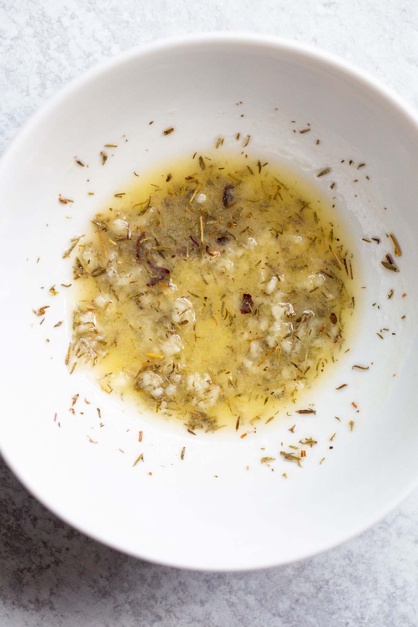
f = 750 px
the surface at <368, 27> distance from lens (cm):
17.9
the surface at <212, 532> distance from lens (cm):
17.4
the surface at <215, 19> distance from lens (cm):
17.8
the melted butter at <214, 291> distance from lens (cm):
19.2
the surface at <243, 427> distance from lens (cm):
19.2
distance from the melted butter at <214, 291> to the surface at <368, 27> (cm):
7.3
